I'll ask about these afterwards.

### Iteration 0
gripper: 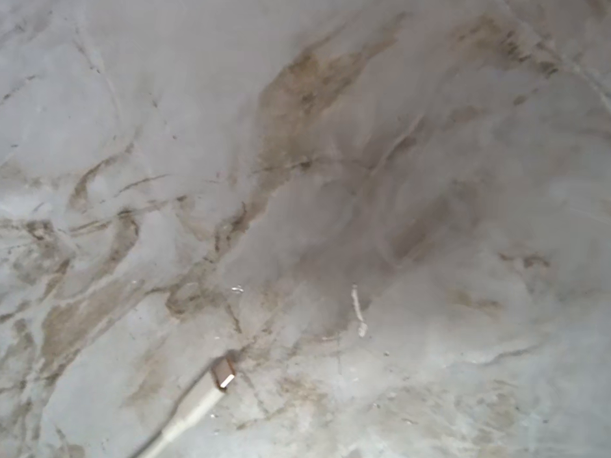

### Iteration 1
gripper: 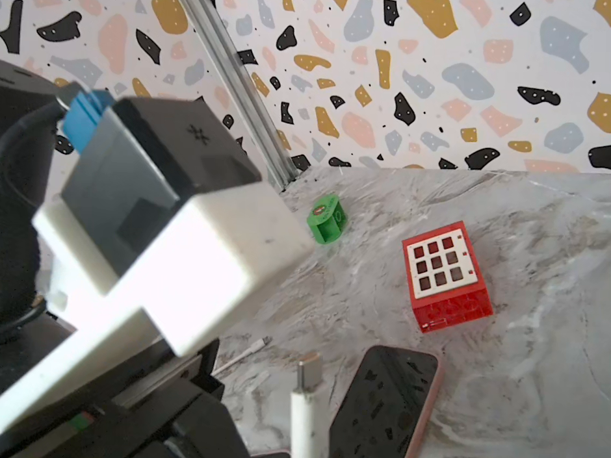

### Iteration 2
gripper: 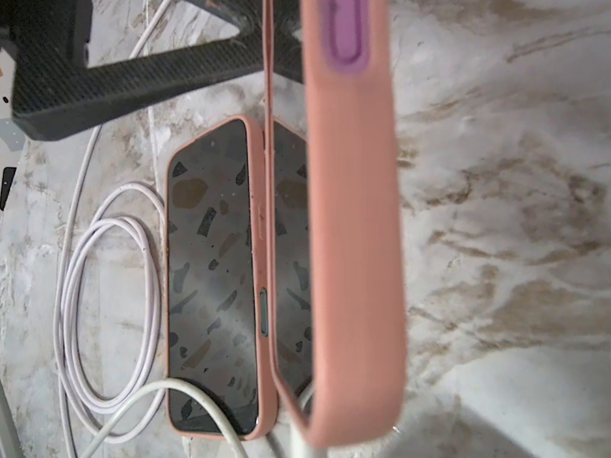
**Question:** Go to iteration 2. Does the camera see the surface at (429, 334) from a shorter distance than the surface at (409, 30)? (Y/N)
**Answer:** Y

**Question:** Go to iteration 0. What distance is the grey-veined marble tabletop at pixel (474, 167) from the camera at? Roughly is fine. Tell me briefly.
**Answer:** 146 millimeters.

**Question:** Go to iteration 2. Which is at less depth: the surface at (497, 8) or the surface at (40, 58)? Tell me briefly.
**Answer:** The surface at (40, 58).

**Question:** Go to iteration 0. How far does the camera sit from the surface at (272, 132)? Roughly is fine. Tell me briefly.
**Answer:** 156 millimeters.

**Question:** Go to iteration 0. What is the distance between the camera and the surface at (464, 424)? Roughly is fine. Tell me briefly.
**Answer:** I'd say 147 millimeters.

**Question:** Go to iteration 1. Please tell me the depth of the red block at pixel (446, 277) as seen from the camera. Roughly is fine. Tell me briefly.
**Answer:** I'd estimate 386 millimeters.

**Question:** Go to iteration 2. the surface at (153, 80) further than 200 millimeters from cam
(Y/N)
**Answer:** N

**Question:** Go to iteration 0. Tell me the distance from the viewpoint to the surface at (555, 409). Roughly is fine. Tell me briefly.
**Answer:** The depth is 143 millimeters.

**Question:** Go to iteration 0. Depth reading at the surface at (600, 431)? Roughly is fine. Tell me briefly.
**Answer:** 141 millimeters or so.

